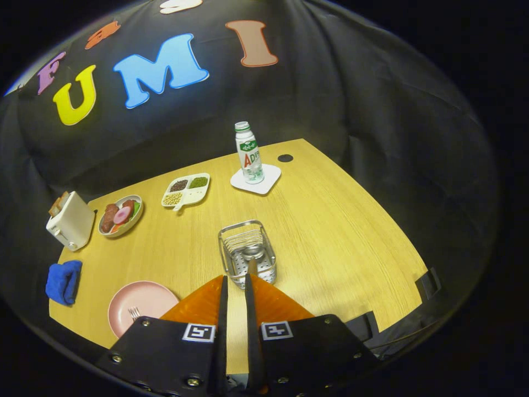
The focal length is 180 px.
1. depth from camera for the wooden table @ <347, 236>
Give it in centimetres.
~31.3 centimetres
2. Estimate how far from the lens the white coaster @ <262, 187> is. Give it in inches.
~19.5 inches
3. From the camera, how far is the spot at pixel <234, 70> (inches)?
~20.0 inches
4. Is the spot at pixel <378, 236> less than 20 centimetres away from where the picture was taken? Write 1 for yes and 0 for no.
0
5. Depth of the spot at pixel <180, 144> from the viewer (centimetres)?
~65.7 centimetres
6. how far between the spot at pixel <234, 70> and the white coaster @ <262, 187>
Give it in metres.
~0.524 metres
